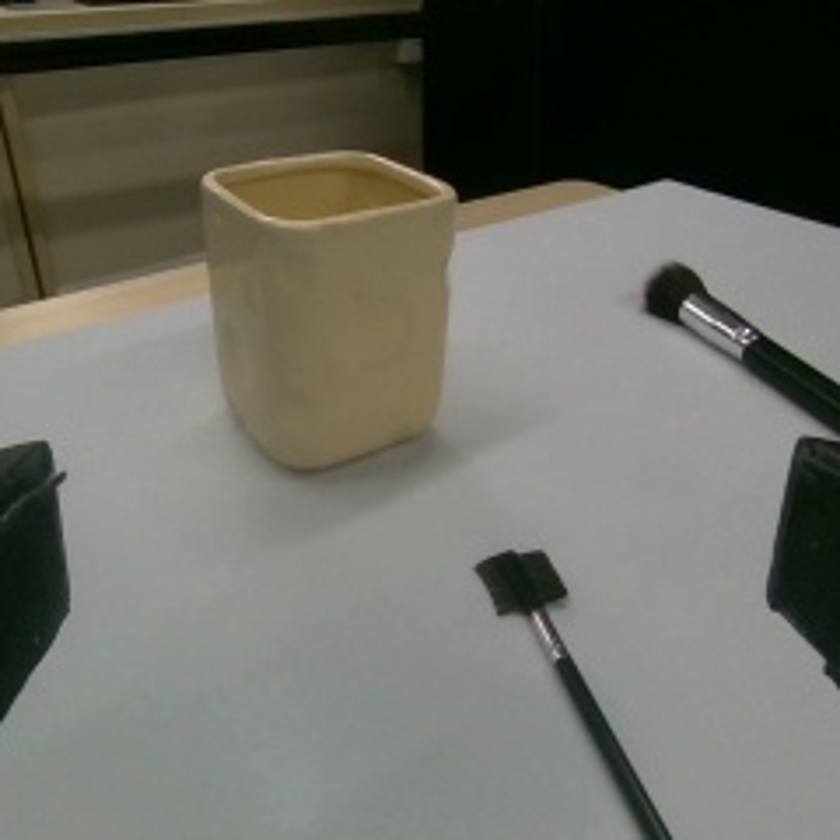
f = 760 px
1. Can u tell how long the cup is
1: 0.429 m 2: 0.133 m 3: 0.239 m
2
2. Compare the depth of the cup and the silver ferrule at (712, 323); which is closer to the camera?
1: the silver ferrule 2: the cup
2
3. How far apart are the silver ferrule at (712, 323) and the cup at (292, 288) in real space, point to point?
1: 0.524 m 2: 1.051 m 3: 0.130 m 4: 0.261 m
4
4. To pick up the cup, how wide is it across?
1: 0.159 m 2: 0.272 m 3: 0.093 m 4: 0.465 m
3
